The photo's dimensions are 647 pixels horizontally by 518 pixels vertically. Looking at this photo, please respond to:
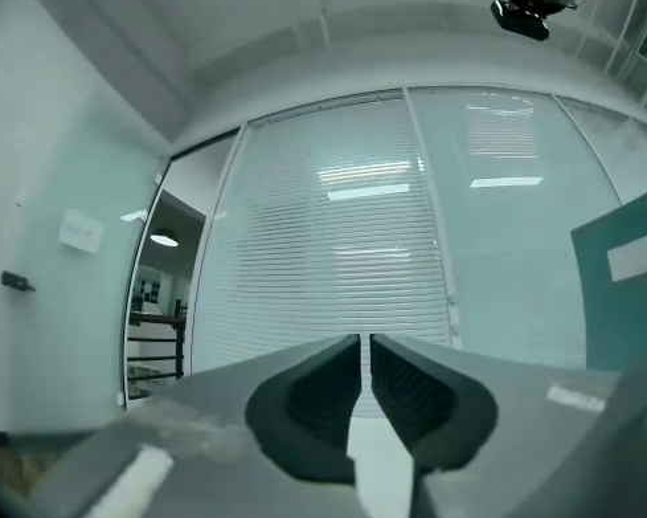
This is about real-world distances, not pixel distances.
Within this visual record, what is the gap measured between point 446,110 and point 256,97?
53.65 inches

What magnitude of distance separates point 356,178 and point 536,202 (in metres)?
0.770

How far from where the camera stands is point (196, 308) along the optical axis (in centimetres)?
89.6

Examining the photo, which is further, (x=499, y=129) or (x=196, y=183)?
(x=196, y=183)

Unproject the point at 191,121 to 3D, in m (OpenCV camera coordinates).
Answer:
(-1.331, -1.256, 1.518)

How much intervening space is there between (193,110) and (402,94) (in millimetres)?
2067

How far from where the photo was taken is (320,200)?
82.5 cm

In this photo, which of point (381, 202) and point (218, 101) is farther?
point (218, 101)

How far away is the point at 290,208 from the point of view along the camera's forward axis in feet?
2.843

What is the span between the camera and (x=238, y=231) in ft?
3.052

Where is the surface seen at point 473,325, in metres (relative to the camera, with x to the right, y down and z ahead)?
(0.467, 0.229, 0.527)

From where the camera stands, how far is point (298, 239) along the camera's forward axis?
2.663 ft

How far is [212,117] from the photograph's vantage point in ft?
4.499

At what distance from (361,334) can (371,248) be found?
0.298m

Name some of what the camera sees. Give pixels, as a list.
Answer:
- folder (639, 285)

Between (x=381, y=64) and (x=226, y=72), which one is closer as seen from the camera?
(x=381, y=64)

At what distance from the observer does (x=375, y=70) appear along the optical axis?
926 millimetres

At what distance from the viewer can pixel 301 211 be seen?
2.765 feet
